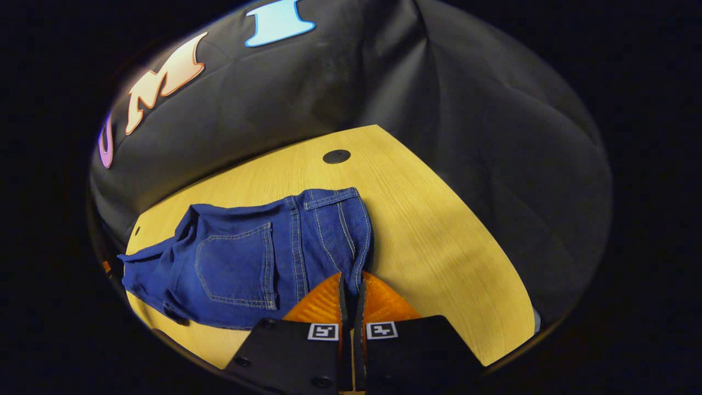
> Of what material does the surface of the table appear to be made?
It appears to be made of wood or a wood-effect laminate.
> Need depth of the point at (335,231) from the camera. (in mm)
177 millimetres from the camera.
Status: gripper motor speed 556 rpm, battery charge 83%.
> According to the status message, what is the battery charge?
83%
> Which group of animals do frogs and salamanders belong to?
Frogs and salamanders are amphibians.
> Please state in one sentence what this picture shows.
A gripper with orange fingers is positioned at a folded blue denim garment lying on a light wooden table.
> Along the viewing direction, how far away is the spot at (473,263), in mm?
It's roughly 141 millimetres from the lens.
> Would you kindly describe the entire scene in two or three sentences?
The wide-angle view shows a light wood-grain table with a folded blue denim garment on it, and a black gripper with orange fingers reaching in from the bottom. Black fabric hangs behind the table, with large colourful letters attached to it. The edges of the image are dark owing to the round field of view of the lens.
